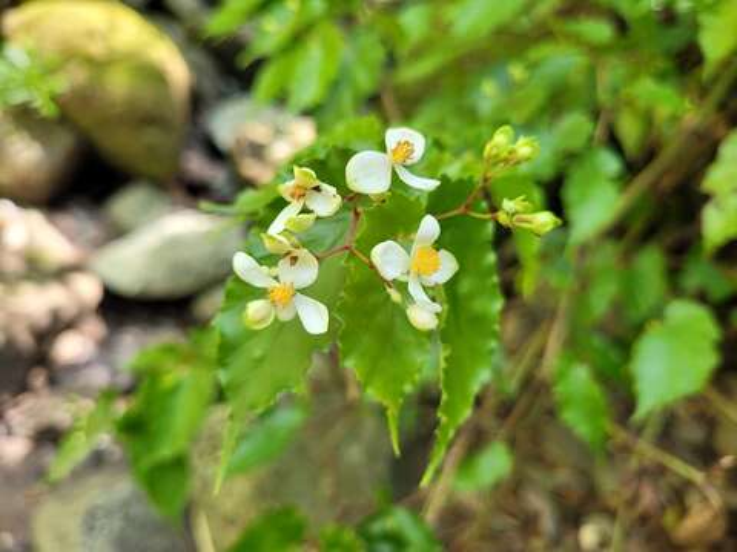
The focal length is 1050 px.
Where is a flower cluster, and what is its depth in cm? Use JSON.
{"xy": [384, 253], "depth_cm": 23.3}
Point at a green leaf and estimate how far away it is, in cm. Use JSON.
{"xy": [465, 327], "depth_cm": 26.4}
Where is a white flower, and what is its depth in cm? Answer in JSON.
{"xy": [416, 267], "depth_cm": 23.8}
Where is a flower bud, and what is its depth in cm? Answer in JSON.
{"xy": [536, 223], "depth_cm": 24.6}
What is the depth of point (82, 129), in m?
0.919
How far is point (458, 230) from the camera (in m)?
0.265
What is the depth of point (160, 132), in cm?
93.5
